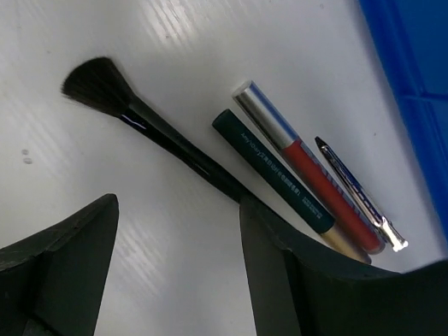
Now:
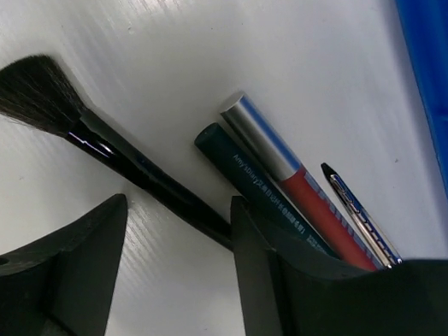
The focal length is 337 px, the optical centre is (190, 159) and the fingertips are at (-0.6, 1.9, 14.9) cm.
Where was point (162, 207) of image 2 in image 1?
[193, 172]
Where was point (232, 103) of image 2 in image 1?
[243, 89]
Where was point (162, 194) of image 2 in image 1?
[191, 163]
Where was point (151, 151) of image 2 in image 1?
[182, 129]
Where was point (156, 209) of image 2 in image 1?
[186, 176]
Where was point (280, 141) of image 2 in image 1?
[280, 117]
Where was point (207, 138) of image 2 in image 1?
[221, 121]
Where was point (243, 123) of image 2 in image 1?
[251, 104]
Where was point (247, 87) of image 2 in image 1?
[254, 77]
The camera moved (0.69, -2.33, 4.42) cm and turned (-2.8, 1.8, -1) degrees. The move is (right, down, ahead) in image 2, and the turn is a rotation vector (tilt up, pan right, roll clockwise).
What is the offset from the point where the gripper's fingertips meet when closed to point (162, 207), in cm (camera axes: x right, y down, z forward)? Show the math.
Match in image 1: (193, 172)
Lens distortion: small
Without the rotation = (193, 172) rotated by (2.8, -1.8, 1) degrees = (182, 155)
Disparity in y = 155 − 207 = -52 px
Pixels from centre = 155 − 159 = -4 px
Depth = (focal length × move down − pixels from centre × move ahead) / disparity = (337 × (-2.33) − (-4) × 4.42) / (-52) = (-785.21 − (-17.68)) / (-52) = -767.53 / (-52) = 14.8 cm
Right of the camera = (x − centre x) × depth / focal length = (162 − 190) × 14.8 / 337 = -1.2 cm
Down from the camera = (y − centre y) × depth / focal length = (207 − 159) × 14.8 / 337 = 2.1 cm
Offset = (right, down, depth) − fingertips = (-1.2, 2.1, 14.8) − (-0.6, 1.9, 14.9) = (-0.6, 0.2, -0.1) cm
Between the fingers? yes
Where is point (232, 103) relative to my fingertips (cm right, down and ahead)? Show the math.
Match in image 1: (243, 89)
Lens distortion: small
Without the rotation = (243, 89) rotated by (2.8, -1.8, 1) degrees = (234, 73)
Disparity in y = 73 − 103 = -30 px
Pixels from centre = 73 − 159 = -86 px
Depth = (focal length × move down − pixels from centre × move ahead) / disparity = (337 × (-2.33) − (-86) × 4.42) / (-30) = (-785.21 − (-380.12)) / (-30) = -405.09 / (-30) = 13.5 cm
Right of the camera = (x − centre x) × depth / focal length = (232 − 190) × 13.5 / 337 = 1.7 cm
Down from the camera = (y − centre y) × depth / focal length = (103 − 159) × 13.5 / 337 = -2.2 cm
Offset = (right, down, depth) − fingertips = (1.7, -2.2, 13.5) − (-0.6, 1.9, 14.9) = (2.3, -4.1, -1.4) cm
Between the fingers? no
